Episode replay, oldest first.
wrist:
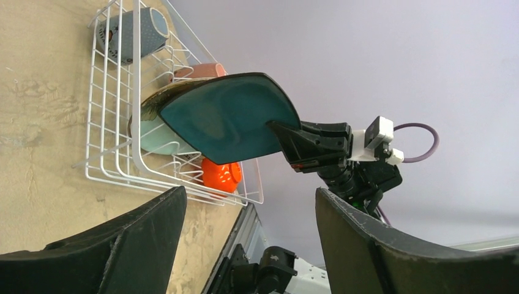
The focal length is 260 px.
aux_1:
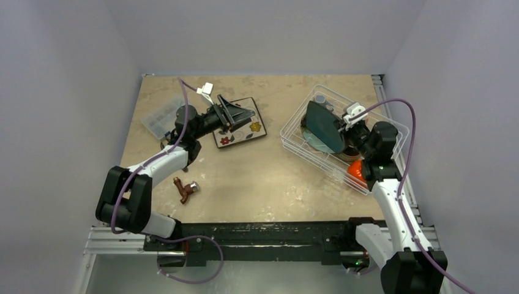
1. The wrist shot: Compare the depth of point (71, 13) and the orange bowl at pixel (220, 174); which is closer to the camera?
Point (71, 13).
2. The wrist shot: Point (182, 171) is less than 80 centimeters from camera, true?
Yep.
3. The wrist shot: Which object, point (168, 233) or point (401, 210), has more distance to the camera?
Point (401, 210).
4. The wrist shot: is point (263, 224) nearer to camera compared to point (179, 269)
Nope.
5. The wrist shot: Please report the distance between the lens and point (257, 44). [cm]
About 72.9 centimeters.
